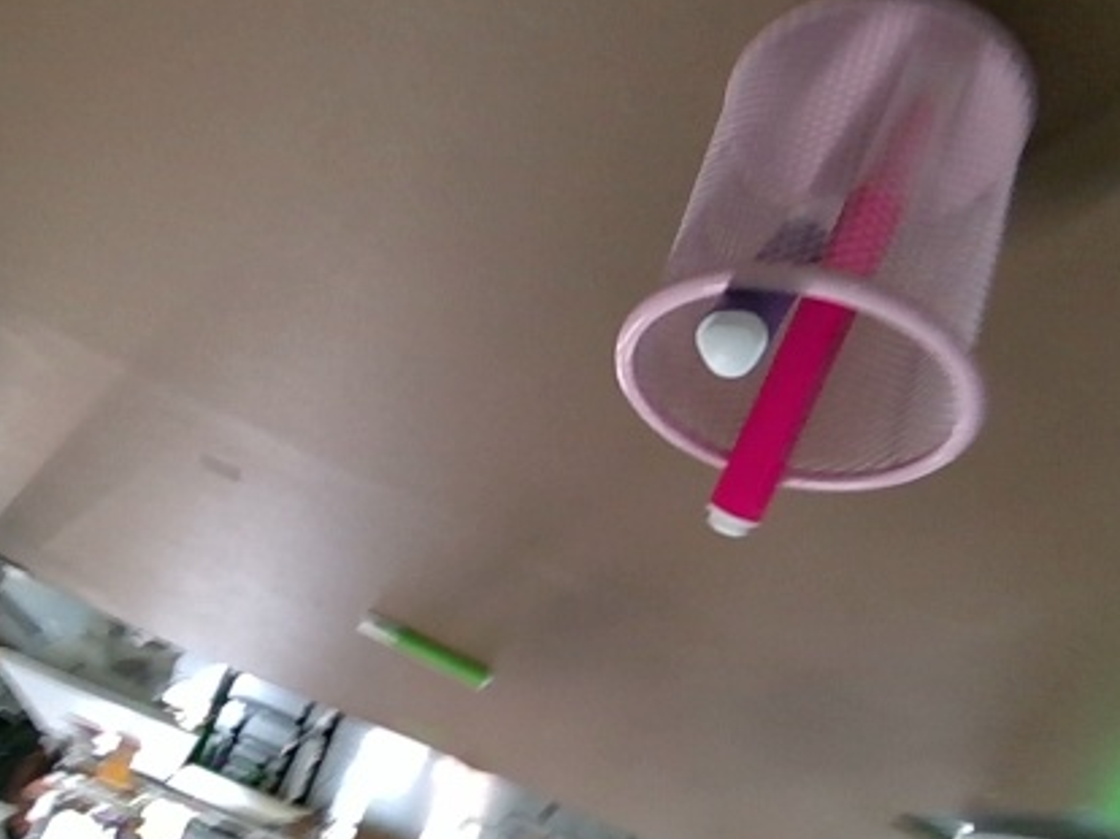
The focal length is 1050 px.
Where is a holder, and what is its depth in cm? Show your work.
Location: (899, 85)
Edges: (678, 238), (987, 291)
Apparent size = √((987 - 678)² + (291 - 238)²) = 314 px
Physical size ≈ 7.6 cm
Distance from the camera = focal length × physical size / apparent size = 1050 × 7.6 / 314 = 25.4 cm
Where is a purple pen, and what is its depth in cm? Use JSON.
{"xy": [764, 320], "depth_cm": 23.9}
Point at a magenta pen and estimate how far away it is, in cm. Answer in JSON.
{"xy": [796, 382], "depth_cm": 27.0}
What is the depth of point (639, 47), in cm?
30.4
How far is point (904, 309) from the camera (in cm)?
22.9
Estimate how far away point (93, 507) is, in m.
0.95
